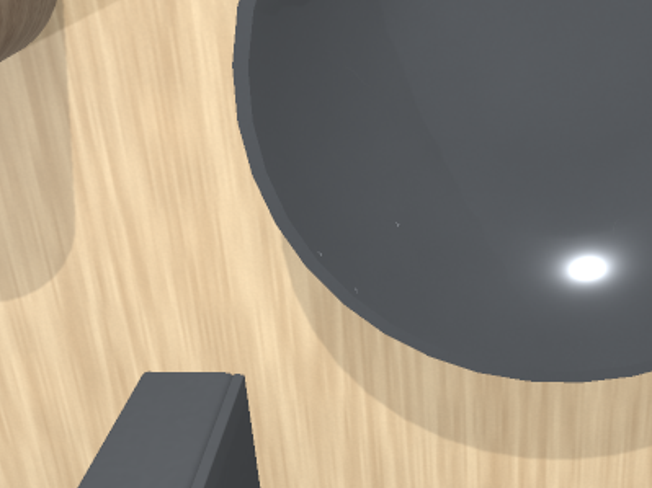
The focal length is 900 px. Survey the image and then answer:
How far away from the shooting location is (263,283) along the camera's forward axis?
23.5 centimetres

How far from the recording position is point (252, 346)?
0.804 ft

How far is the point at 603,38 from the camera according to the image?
0.620 ft

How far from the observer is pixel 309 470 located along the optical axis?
10.32 inches

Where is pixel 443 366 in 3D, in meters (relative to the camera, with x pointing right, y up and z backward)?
(0.031, -0.033, -0.239)

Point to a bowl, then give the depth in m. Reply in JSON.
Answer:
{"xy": [580, 75], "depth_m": 0.193}

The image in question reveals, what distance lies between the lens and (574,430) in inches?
9.57

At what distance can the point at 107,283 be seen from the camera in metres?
0.242

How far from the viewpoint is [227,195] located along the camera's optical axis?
0.225 metres

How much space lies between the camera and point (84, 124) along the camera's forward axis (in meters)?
0.222
